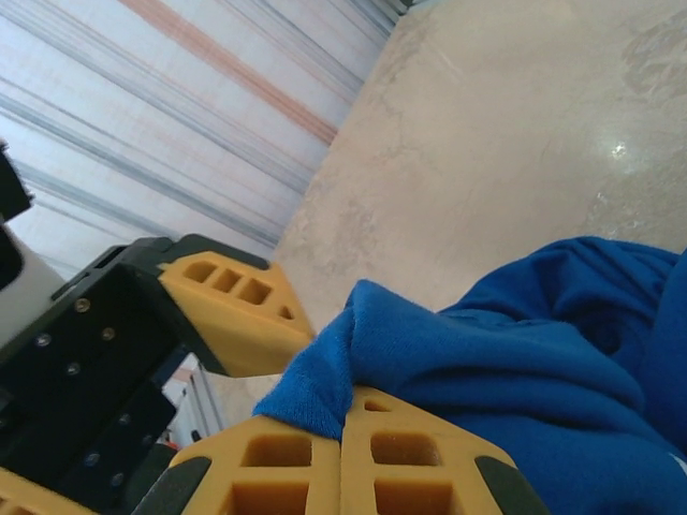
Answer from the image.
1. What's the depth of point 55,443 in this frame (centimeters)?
13.9
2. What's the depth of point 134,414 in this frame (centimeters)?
16.2
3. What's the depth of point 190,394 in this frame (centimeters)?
76.4
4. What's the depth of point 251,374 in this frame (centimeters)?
17.1
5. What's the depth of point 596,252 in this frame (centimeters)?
23.7
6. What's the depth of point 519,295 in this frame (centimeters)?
23.4
